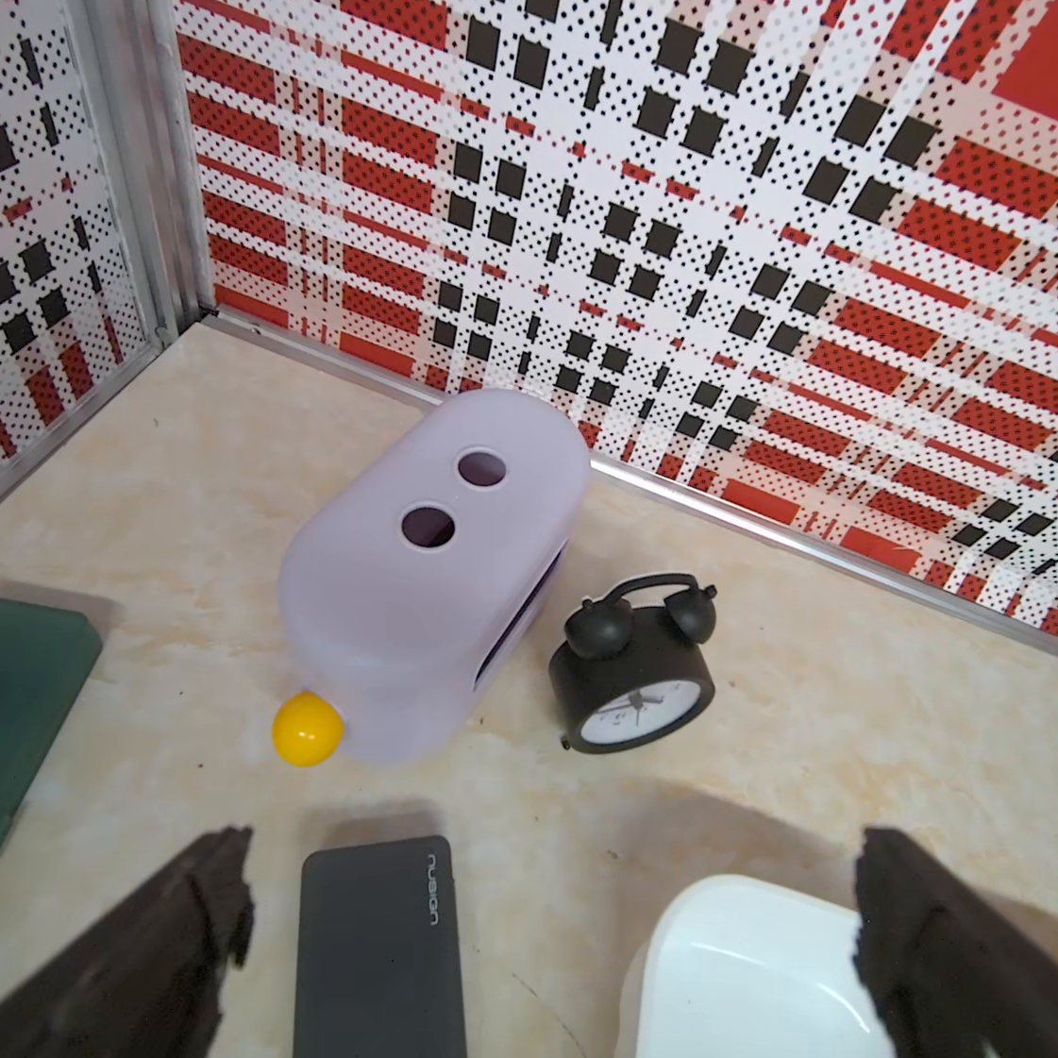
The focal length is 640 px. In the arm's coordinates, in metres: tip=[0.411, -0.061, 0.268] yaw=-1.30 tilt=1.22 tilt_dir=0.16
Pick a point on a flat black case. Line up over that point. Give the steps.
Flat black case: pixel (381, 956)
Going straight down, the gripper lands at: (390, 1025)
Offset right in the image ≈ -0.007 m
Offset up in the image ≈ 0.023 m
Image right, in the arm's axes = (cos(yaw), sin(yaw)) = (cos(-1.30), sin(-1.30)) = (0.267, -0.964)
Image up, in the arm's axes = (-sin(yaw), cos(yaw)) = (0.964, 0.267)
Move = offset right × image right + offset up × image up = -0.007 × (0.267, -0.964) + 0.023 × (0.964, 0.267) = (0.020, 0.013) m
New position = tip + move = (0.411, -0.061) + (0.020, 0.013) = (0.431, -0.048) m
Length of the move = √(0.020² + 0.013²) = 0.024 m
Lined up before the move (within 0.02 m)? 0.024 ≥ 0.02, so no
